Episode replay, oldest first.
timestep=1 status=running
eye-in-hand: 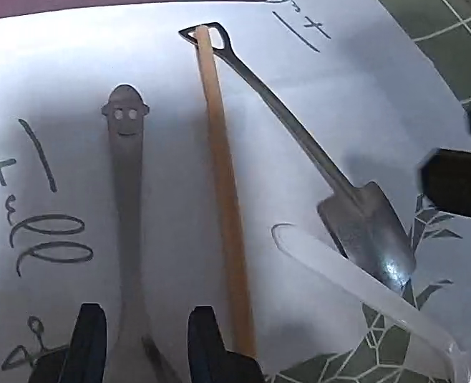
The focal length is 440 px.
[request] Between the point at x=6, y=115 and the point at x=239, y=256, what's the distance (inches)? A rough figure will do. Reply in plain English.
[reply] Somewhere around 4 inches.
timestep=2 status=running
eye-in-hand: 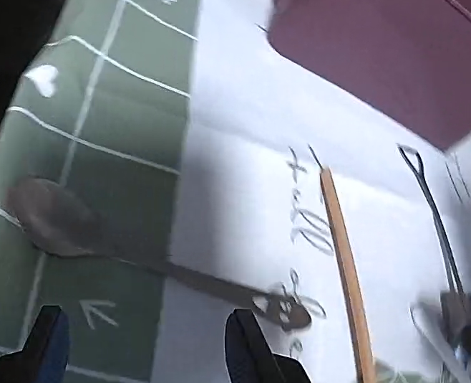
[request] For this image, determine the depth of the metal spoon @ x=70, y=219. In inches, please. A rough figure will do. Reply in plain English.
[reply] 6 inches, roughly.
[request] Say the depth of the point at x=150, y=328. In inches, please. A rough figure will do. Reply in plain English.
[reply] The point at x=150, y=328 sits about 6 inches away.
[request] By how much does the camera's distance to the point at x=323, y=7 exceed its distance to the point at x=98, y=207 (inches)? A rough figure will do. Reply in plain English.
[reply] That's about 3 inches.
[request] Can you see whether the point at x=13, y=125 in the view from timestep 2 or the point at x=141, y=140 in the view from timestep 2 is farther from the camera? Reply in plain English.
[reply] That would be the point at x=141, y=140 in the view from timestep 2.
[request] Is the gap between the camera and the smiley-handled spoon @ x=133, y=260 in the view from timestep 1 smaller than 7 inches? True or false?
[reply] true
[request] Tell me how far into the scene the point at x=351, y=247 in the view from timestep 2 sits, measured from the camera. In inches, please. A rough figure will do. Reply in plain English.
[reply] 9 inches.
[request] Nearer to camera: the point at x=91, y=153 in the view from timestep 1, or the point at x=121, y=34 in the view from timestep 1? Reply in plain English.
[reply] The point at x=91, y=153 in the view from timestep 1 sits closer.
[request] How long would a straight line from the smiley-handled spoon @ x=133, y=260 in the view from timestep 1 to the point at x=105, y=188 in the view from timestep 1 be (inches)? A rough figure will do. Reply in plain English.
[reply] Just about 1 inch.
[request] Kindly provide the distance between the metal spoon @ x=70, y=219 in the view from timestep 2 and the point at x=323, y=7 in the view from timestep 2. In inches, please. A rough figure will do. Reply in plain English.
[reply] Close to 8 inches.
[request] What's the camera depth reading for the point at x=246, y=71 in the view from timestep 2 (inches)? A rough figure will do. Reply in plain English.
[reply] It's roughly 10 inches from the lens.
